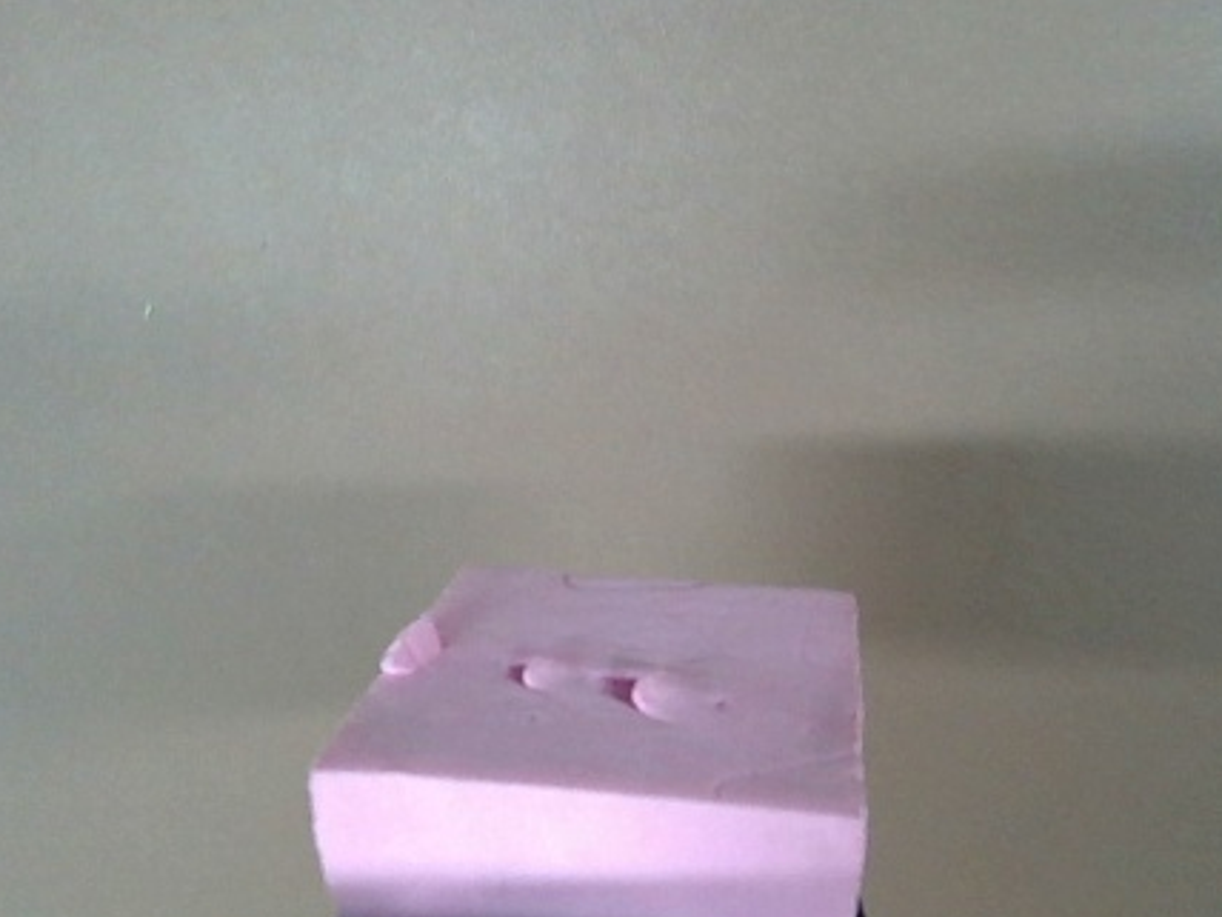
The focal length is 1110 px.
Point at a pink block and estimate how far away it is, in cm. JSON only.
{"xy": [589, 798], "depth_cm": 11.8}
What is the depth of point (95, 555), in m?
0.356
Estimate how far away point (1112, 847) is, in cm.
34.8
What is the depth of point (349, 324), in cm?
32.2
